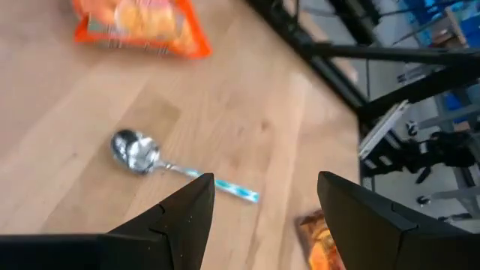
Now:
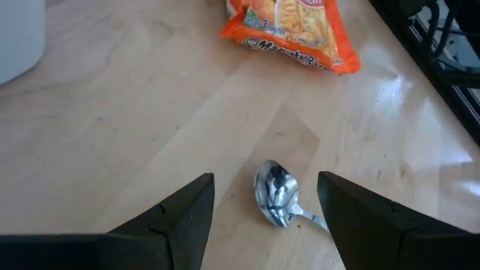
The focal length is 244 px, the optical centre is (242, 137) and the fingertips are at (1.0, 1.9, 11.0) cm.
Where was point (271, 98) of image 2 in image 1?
[132, 83]
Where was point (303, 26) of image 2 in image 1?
[147, 25]
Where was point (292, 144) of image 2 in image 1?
[154, 116]
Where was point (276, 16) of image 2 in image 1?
[117, 21]
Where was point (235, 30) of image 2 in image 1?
[82, 35]
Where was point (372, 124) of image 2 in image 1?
[234, 93]
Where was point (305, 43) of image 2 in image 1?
[151, 38]
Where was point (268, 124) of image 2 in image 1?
[130, 103]
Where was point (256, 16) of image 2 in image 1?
[98, 23]
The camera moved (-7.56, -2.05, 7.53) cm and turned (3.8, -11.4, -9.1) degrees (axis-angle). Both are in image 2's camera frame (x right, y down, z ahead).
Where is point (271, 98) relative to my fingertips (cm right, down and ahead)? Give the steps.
In image 1: (132, 83)
Lens distortion: small
With the camera's turn undone = (132, 83) rotated by (-3.8, 11.4, 9.1) degrees = (195, 91)
Parallax in x = 195 − 271 = -76 px
Pixels from centre = 195 − 242 = -47 px
Depth = (focal length × move right − pixels from centre × move ahead) / parallax = (244 × (-7.56) − (-47) × 7.53) / (-76) = (-1844.64 − (-353.91)) / (-76) = -1490.73 / (-76) = 19.6 cm
Right of the camera = (x − centre x) × depth / focal length = (271 − 242) × 19.6 / 244 = 2.3 cm
Down from the camera = (y − centre y) × depth / focal length = (98 − 137) × 19.6 / 244 = -3.1 cm
Offset = (right, down, depth) − fingertips = (2.3, -3.1, 19.6) − (1.0, 1.9, 11.0) = (1.3, -5.0, 8.6) cm
Between the fingers? no
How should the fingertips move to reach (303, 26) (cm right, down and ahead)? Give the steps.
In image 1: (147, 25)
Lens distortion: small
With the camera's turn undone = (147, 25) rotated by (-3.8, 11.4, 9.1) degrees = (217, 40)
Parallax in x = 217 − 303 = -86 px
Pixels from centre = 217 − 242 = -25 px
Depth = (focal length × move right − pixels from centre × move ahead) / parallax = (244 × (-7.56) − (-25) × 7.53) / (-86) = (-1844.64 − (-188.25)) / (-86) = -1656.39 / (-86) = 19.3 cm
Right of the camera = (x − centre x) × depth / focal length = (303 − 242) × 19.3 / 244 = 4.8 cm
Down from the camera = (y − centre y) × depth / focal length = (26 − 137) × 19.3 / 244 = -8.8 cm
Offset = (right, down, depth) − fingertips = (4.8, -8.8, 19.3) − (1.0, 1.9, 11.0) = (3.8, -10.7, 8.3) cm
Between the fingers? no
